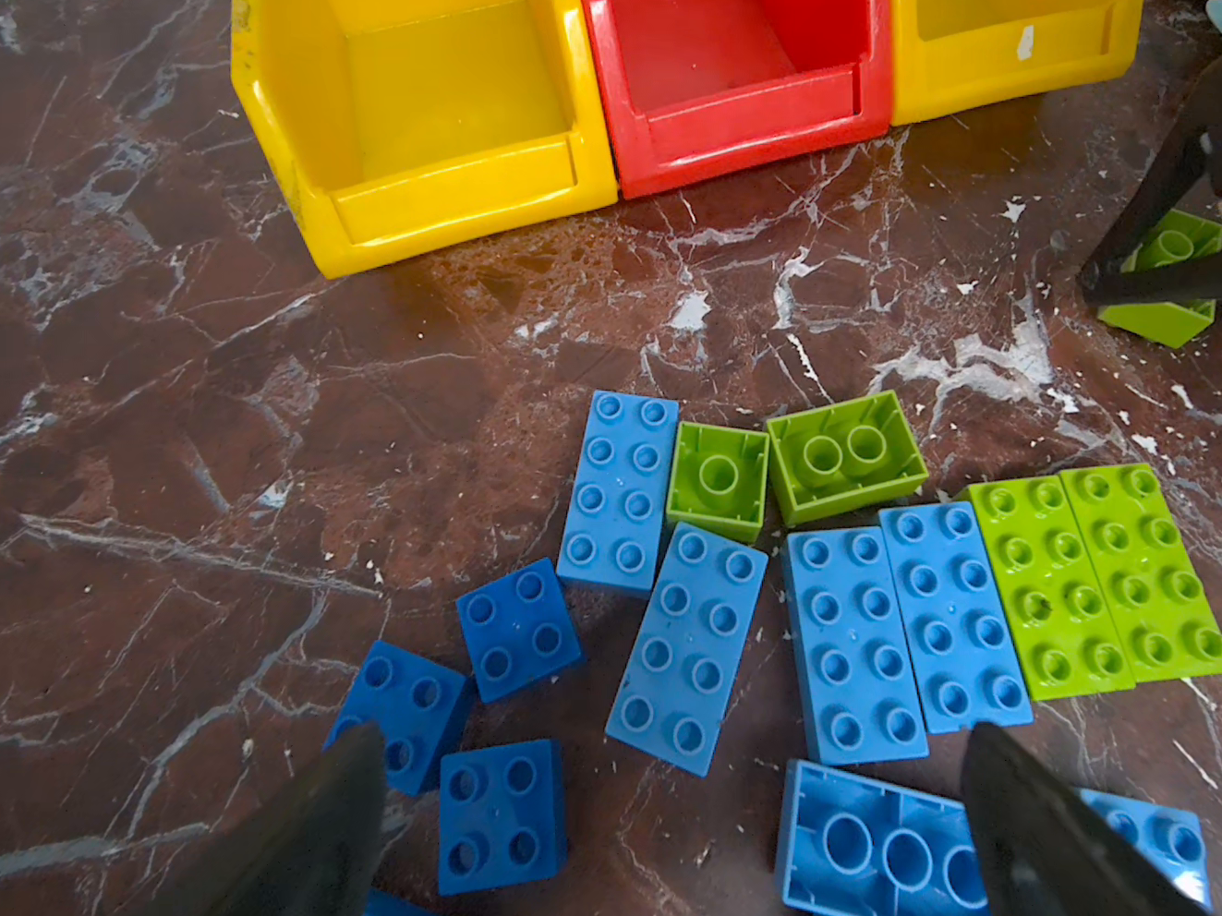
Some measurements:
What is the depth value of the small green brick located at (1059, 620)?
19.4 cm
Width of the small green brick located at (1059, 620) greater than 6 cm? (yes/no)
no
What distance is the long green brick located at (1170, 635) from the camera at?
19.2 cm
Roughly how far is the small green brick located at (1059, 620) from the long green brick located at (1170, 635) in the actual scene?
3.4 cm
